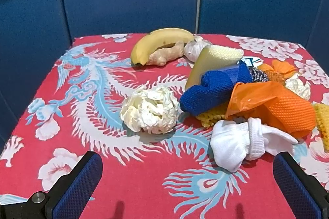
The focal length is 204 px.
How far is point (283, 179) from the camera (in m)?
0.095
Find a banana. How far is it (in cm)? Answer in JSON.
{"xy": [158, 41], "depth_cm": 37.0}
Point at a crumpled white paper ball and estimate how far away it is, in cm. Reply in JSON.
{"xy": [150, 110], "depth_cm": 21.5}
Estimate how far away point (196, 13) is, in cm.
55.9
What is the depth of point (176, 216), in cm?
16.5
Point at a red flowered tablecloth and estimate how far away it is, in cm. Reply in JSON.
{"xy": [161, 199], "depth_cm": 17.7}
